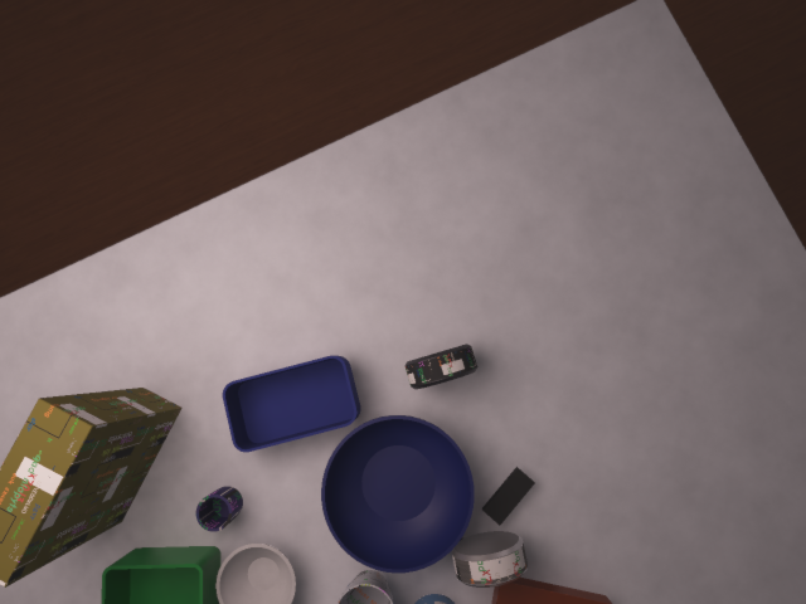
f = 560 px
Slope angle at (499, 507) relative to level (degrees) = 0
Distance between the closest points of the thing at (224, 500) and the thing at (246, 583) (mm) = 30
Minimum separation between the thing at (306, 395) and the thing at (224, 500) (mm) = 58
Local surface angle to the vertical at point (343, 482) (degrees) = 48
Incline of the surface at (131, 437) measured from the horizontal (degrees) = 90
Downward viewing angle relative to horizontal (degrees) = 84
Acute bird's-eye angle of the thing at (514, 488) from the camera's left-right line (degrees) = 49
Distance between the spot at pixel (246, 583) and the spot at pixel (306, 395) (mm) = 241
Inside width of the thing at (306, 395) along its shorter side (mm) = 80
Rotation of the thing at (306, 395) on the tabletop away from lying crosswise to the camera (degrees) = 15
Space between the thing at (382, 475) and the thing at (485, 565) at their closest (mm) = 6
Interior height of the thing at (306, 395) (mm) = 51
